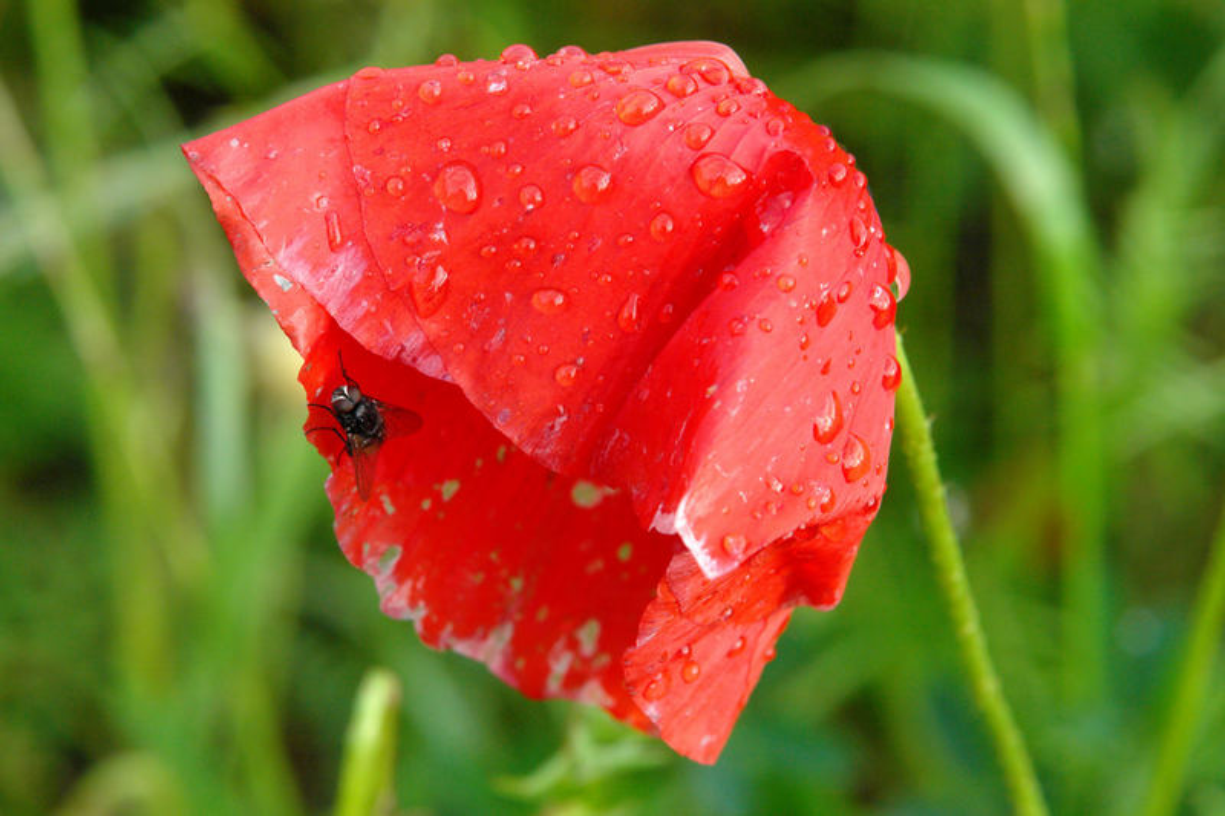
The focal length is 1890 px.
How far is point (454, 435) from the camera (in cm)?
13.5
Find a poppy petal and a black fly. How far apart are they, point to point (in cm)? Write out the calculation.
Poppy petal: pixel (492, 541), depth ≈ 13.6 cm
Black fly: pixel (363, 426), depth ≈ 13.0 cm
Gap across the image ≈ 1.2 cm
Depth gap = 13.6 - 13.0 = 0.6 cm
Distance = sqrt(gap across the image^2 + depth gap^2) = sqrt(1.2^2 + 0.6^2) = 1.3 cm
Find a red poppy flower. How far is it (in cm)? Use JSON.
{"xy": [582, 355], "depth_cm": 11.6}
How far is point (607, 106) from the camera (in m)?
0.12
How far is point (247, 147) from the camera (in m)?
0.12
